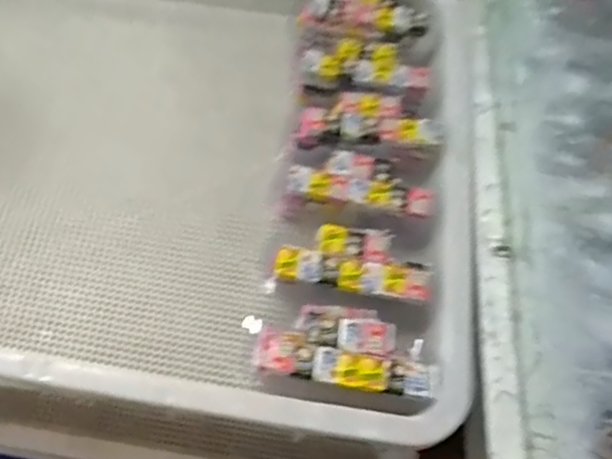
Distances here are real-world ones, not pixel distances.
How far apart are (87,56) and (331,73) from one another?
281 mm

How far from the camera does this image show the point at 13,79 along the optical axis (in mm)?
648

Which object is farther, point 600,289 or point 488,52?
point 488,52

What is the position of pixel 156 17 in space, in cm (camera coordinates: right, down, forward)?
(-17.4, -24.0, 71.1)

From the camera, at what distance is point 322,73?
613 millimetres

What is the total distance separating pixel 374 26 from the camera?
0.659 metres

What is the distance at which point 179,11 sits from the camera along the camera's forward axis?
2.360 feet

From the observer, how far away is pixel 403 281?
0.507 metres

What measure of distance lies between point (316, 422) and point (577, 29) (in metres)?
0.518

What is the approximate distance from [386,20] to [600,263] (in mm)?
303

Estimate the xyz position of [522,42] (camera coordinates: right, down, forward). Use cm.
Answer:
(21.5, -18.8, 70.6)

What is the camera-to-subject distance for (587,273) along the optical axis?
1.869 feet

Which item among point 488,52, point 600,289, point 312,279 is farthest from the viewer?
point 488,52

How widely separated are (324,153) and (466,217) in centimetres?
13.4

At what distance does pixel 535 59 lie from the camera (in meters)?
0.699

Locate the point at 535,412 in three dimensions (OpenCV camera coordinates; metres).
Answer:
(0.172, 0.142, 0.500)

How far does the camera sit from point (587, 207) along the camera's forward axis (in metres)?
0.607

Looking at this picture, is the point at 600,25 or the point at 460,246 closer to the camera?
the point at 460,246

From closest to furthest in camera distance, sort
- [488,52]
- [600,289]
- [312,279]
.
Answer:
1. [312,279]
2. [600,289]
3. [488,52]

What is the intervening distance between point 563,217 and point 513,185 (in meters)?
0.050

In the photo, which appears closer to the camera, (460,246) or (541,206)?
(460,246)

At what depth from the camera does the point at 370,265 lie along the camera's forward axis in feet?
1.661

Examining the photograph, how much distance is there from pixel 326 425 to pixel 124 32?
1.636 feet
